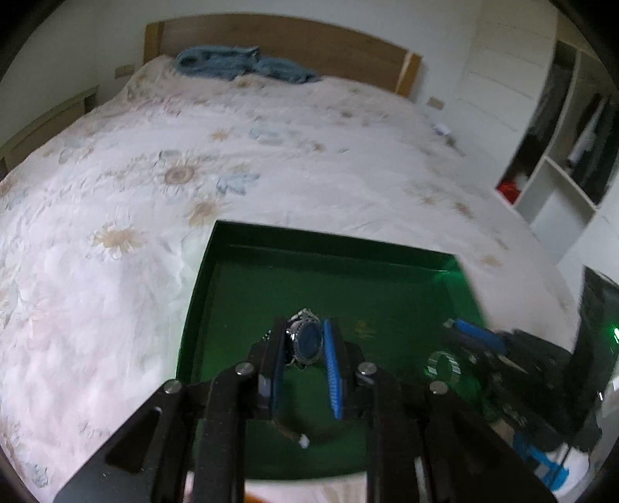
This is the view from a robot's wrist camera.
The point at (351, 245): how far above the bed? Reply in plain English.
Its height is 1.9 cm.
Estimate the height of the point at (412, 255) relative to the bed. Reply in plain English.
It's 1.6 cm up.
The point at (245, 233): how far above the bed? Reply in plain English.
Its height is 1.9 cm.
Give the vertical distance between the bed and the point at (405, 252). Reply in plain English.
Its height is 1.9 cm.
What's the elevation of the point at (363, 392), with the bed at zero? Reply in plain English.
It's 10.8 cm up.
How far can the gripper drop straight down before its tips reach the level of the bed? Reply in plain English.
I'd estimate 6.8 cm.
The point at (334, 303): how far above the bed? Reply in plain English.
Its height is 0.0 cm.
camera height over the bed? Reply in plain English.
The camera is at 18.7 cm.
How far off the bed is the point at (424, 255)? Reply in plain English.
It's 1.9 cm up.
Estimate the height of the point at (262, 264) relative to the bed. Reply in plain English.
Its height is 0.0 cm.
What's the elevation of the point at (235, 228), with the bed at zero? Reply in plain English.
Its height is 2.4 cm.
